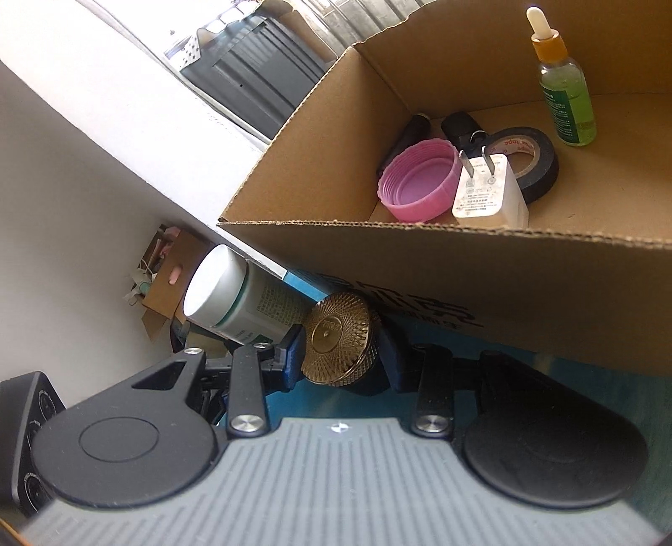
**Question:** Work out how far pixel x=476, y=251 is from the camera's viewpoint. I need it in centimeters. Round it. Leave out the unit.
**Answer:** 7

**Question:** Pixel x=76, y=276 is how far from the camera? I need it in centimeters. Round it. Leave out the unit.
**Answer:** 102

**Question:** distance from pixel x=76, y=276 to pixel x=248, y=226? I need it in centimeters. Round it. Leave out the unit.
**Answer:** 143

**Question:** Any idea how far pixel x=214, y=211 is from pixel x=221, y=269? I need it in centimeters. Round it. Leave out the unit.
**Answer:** 76

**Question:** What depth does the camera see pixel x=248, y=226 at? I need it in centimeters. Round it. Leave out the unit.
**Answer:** 16

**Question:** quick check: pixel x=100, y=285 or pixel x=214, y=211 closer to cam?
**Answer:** pixel x=214, y=211

